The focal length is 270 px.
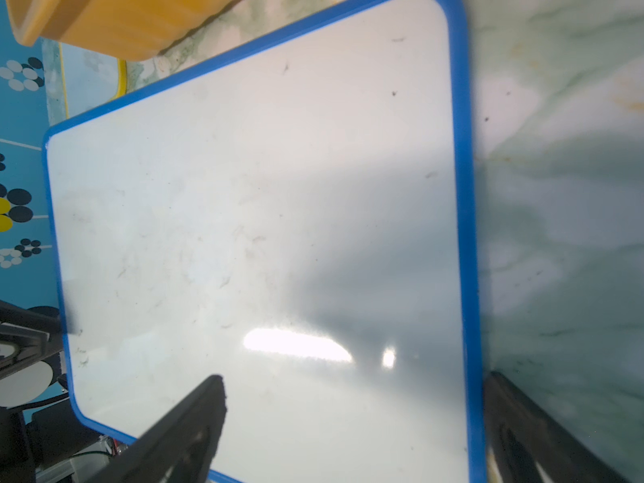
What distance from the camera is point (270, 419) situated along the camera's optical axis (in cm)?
16.1

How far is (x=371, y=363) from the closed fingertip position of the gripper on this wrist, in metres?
0.029

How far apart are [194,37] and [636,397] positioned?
0.258 m

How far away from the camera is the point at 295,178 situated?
0.447 feet

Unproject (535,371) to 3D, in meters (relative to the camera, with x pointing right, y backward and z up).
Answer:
(0.070, -0.084, -0.040)

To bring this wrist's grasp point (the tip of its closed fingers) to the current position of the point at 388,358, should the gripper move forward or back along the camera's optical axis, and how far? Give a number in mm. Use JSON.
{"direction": "forward", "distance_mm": 20}

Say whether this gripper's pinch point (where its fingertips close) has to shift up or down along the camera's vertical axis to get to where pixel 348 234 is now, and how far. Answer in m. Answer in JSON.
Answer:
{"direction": "up", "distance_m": 0.052}

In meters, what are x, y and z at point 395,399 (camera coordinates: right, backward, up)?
(0.032, -0.115, -0.063)

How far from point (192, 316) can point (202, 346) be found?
20 mm

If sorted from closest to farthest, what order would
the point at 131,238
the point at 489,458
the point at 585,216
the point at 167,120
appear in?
the point at 585,216 < the point at 489,458 < the point at 167,120 < the point at 131,238

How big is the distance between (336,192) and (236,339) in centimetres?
10.6

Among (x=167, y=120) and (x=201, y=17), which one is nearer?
(x=201, y=17)

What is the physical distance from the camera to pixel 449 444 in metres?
0.103

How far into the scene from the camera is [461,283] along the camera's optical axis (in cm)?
9.5

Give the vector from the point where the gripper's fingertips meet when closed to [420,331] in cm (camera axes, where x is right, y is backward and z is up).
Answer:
(3.1, -1.1, 1.6)

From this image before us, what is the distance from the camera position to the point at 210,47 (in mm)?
169

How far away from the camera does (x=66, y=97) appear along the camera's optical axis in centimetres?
31.4

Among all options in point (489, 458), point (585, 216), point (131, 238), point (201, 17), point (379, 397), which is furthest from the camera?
point (131, 238)

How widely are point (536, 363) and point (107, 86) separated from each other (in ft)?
1.128

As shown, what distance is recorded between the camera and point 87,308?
0.879 feet

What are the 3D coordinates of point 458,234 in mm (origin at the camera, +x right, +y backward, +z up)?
(50, -95, 2)

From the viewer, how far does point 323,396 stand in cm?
13.9

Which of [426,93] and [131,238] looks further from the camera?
[131,238]

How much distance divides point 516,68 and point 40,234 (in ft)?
2.304

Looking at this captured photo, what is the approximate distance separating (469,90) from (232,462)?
0.236 m

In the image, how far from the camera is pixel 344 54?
0.379 feet
